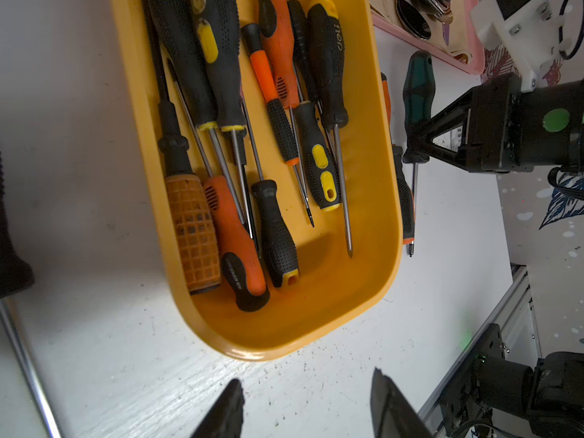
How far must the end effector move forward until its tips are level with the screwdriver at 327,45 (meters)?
0.171
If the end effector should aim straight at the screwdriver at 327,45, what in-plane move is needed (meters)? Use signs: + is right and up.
(0.014, 0.113)
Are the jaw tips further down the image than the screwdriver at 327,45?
yes
